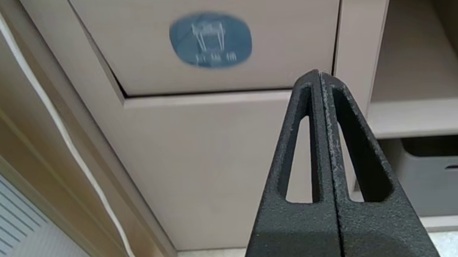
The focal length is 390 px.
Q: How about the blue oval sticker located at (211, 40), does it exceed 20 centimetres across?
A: No
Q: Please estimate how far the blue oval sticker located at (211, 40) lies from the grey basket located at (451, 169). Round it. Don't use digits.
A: Fifty-six centimetres
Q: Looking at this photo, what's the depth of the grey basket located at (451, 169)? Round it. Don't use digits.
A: Seventy-nine centimetres
